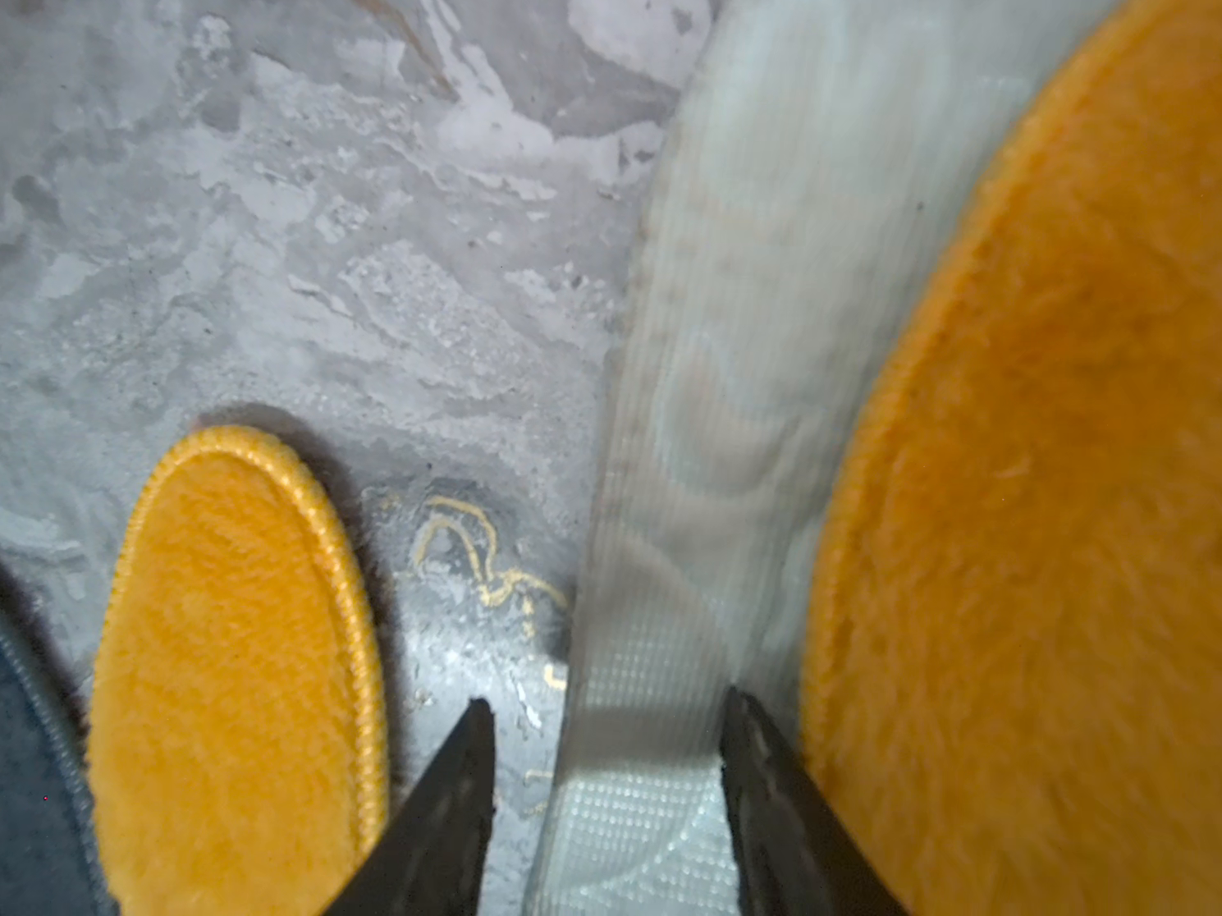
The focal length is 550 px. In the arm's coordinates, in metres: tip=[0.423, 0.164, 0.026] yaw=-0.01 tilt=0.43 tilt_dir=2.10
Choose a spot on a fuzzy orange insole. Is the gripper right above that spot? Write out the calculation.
Fuzzy orange insole: pixel (235, 705)
Spot straight below the gripper: (632, 696)
Gap right in the picture ≈ -0.089 m
Gap up in the picture ≈ -0.012 m
Picture right, in the arm's axes = (cos(yaw), sin(yaw)) = (cos(-0.01), sin(-0.01)) = (1.000, -0.010)
Picture up, in the arm's axes = (-sin(yaw), cos(yaw)) = (0.010, 1.000)
Move = gap right * picture right + gap up * picture up = -0.089 * (1.000, -0.010) + (-0.012) * (0.010, 1.000) = (-0.089, -0.011) m
Target = tip + move = (0.423, 0.164) + (-0.089, -0.011) = (0.334, 0.153) m
Distance to move = sqrt((-0.089)^2 + (-0.011)^2) = 0.090 m
Lined up (within 0.02 m)? 0.090 >= 0.02, so no
